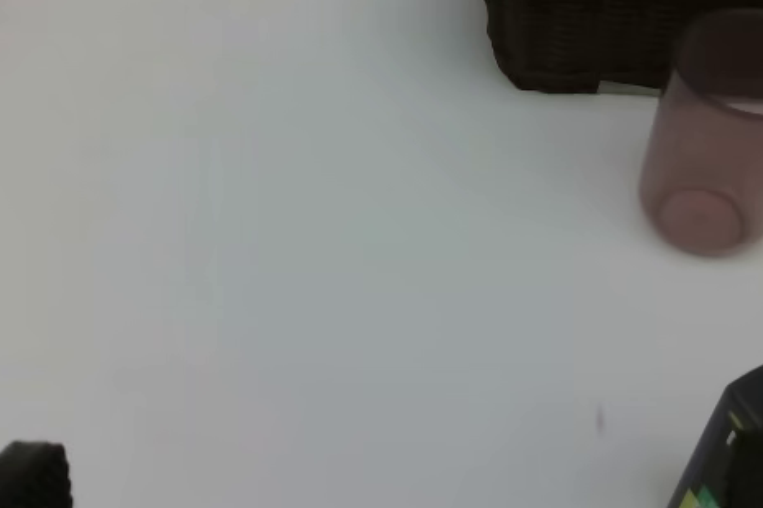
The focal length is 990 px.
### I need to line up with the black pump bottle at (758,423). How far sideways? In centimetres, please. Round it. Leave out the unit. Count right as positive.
+11

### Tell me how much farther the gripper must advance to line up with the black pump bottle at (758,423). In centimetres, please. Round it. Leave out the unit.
14

